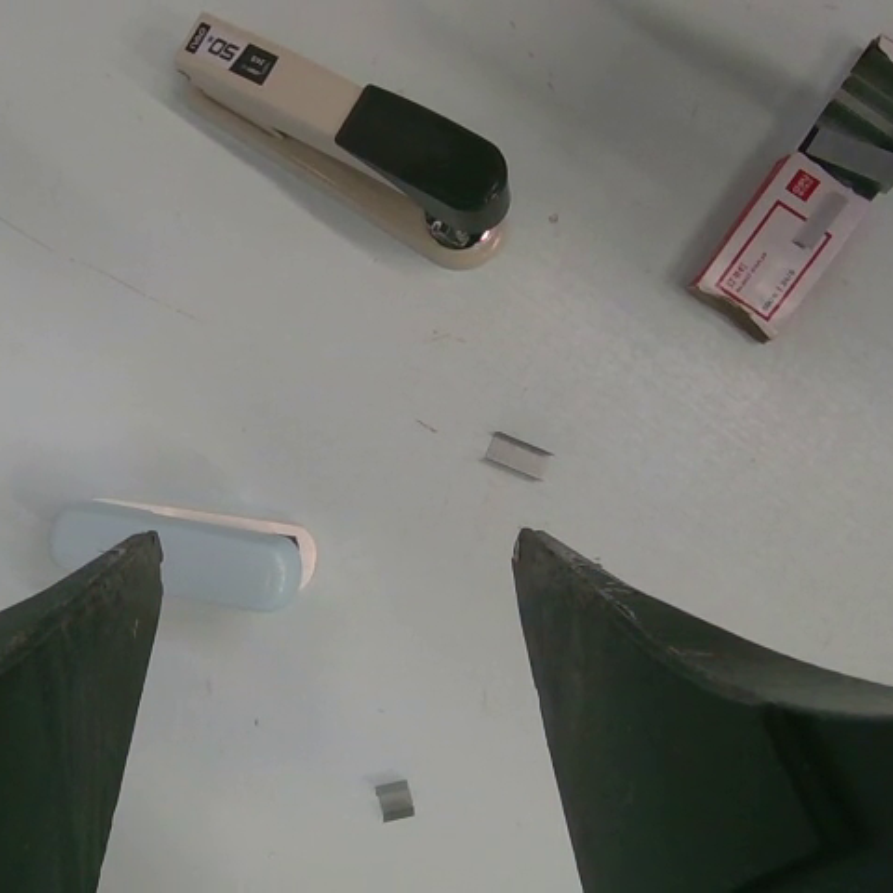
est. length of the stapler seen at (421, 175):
14.6 centimeters
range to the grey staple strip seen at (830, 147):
29.6 centimeters
